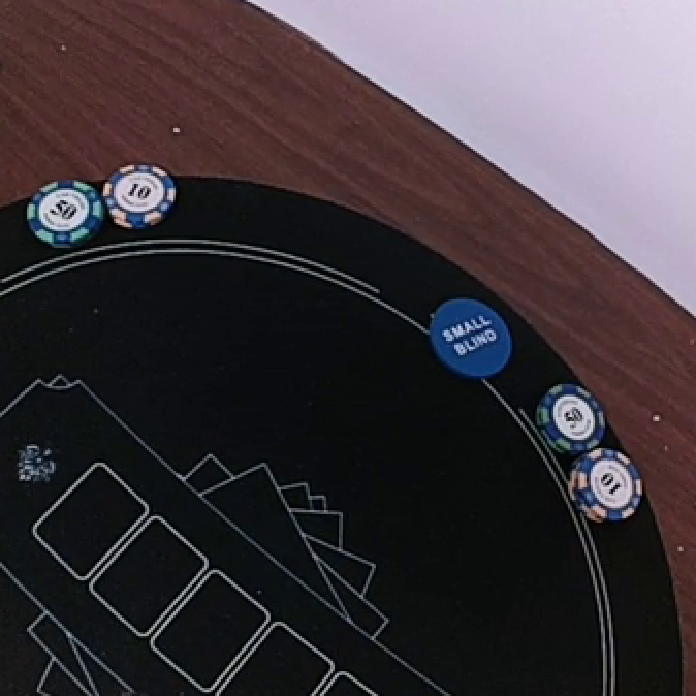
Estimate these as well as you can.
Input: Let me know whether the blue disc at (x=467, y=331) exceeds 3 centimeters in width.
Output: Yes.
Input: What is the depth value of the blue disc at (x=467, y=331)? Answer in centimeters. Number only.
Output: 39
